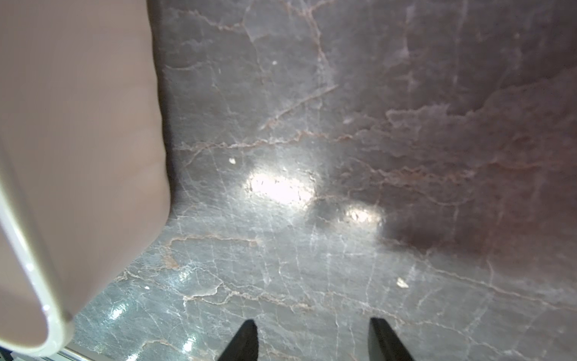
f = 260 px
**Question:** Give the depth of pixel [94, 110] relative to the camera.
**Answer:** About 8.8 centimeters from the camera.

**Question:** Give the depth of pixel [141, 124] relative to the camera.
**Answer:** About 11.0 centimeters from the camera.

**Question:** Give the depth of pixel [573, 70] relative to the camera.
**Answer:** About 6.8 centimeters from the camera.

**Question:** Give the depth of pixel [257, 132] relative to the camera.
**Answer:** About 11.2 centimeters from the camera.

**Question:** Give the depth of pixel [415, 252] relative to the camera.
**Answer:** About 10.6 centimeters from the camera.

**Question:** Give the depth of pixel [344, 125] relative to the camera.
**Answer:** About 9.7 centimeters from the camera.

